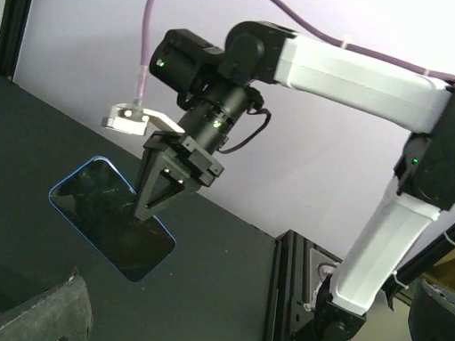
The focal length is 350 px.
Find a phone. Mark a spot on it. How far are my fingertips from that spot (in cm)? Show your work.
Where the fingertips would meet: at (251, 302), depth ≈ 9.6 cm
Phone: at (96, 198), depth ≈ 36.7 cm
Forward = object depth - fingertip depth = 36.7 - 9.6 = 27.1 cm
Right of the fingertips ≈ -16.0 cm
Down from the fingertips ≈ -1.5 cm
Distance = √(forward² + right² + down²) = √(27.1² + (-16.0)² + (-1.5)²) = 31.5 cm
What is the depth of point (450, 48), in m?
0.61
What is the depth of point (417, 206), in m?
0.41
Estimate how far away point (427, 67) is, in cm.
62.8
